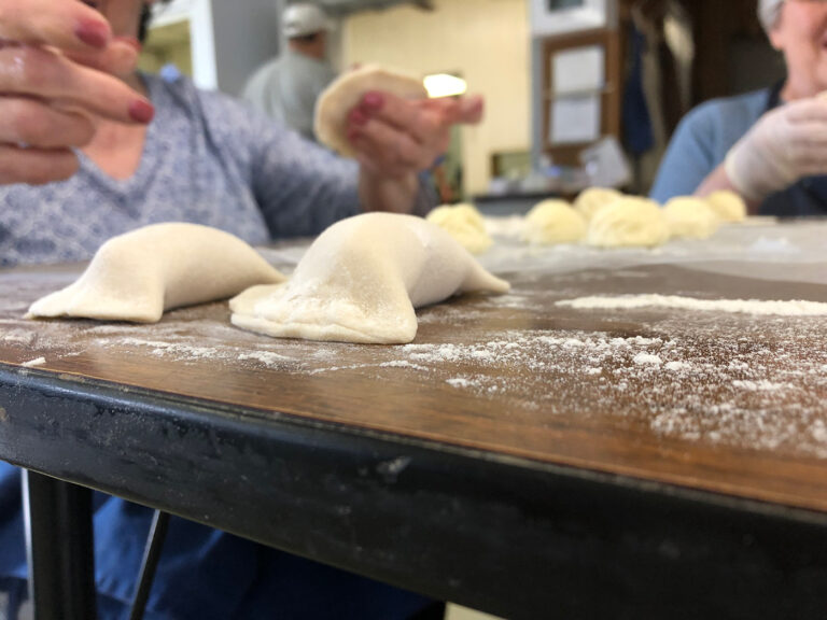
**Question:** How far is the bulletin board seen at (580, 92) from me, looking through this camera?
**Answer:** Maybe 371.8 centimetres.

